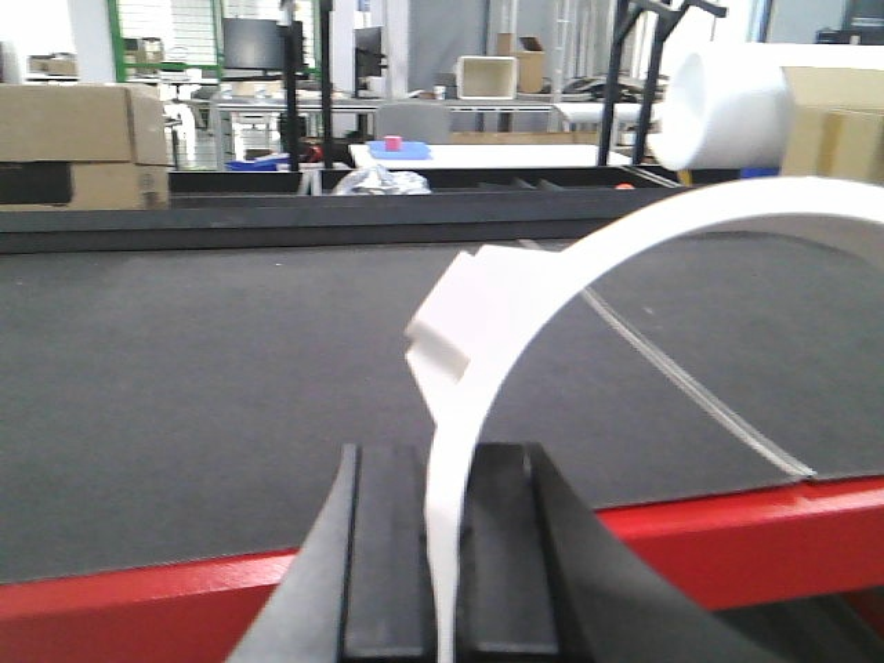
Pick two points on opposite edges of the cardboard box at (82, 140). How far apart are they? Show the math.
Actual span: about 21.2 cm
Edges: (82, 84), (84, 207)
Span in pixels = sqrt((84 - 82)^2 + (207 - 84)^2) = 123 px
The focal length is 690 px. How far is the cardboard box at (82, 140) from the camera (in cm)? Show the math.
Distance = focal length * actual span / span in pixels = 690 * 21.2 / 123 = 118.9 cm
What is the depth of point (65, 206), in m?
1.21
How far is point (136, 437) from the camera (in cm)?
67.0
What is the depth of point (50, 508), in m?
0.57
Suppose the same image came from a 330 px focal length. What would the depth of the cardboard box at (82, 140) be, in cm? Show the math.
Distance = focal length * actual span / span in pixels = 330 * 21.2 / 123 = 56.9 cm
